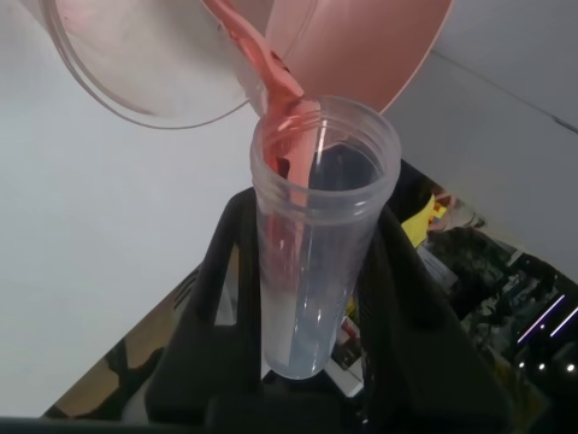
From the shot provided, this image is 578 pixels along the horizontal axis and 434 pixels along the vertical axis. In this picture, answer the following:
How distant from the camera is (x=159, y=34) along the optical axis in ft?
0.672

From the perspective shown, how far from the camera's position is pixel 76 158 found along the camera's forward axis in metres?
0.219

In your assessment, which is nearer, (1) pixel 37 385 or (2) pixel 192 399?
(2) pixel 192 399

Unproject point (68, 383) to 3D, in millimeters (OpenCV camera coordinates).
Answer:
(-217, 164, 370)

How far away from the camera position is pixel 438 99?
1.603 ft

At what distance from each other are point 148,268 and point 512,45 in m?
0.361

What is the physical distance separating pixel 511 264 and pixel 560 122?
3.504 meters

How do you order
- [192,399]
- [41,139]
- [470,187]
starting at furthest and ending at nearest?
[470,187], [41,139], [192,399]

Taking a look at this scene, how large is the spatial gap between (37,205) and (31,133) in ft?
0.159

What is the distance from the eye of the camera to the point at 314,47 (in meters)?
0.272

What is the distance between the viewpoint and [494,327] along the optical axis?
3437 millimetres

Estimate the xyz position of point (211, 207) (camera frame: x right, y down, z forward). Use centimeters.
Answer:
(-6.8, -0.8, 34.1)

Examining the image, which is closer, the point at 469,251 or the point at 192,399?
the point at 192,399

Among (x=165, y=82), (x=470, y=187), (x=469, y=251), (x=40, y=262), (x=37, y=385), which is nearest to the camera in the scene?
(x=165, y=82)

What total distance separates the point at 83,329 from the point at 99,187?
15.5 cm

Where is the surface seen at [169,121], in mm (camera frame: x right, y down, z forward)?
(-77, -61, 247)

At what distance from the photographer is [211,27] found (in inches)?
8.74

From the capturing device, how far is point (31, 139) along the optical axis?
194 mm

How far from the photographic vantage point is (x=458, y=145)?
54.3 cm

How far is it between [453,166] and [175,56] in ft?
1.647

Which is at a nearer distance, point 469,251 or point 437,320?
point 437,320

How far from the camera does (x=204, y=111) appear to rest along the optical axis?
0.858ft

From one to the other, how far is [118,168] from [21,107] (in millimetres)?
69
